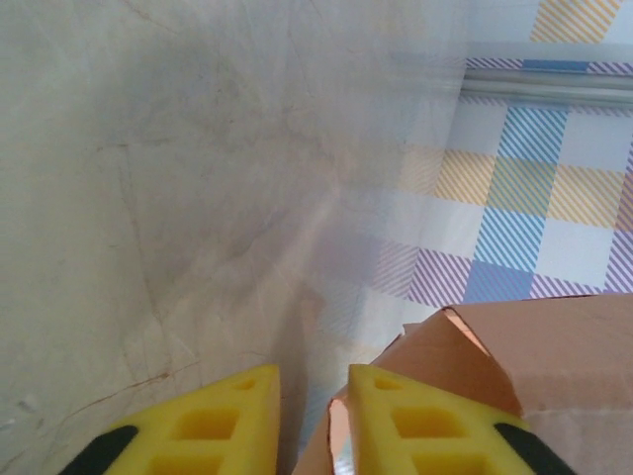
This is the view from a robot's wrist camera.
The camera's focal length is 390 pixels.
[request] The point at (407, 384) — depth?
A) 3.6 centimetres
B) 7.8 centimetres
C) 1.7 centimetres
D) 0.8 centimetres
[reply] B
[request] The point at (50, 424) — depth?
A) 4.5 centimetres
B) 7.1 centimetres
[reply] B
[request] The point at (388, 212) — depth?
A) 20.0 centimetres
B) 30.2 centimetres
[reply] B
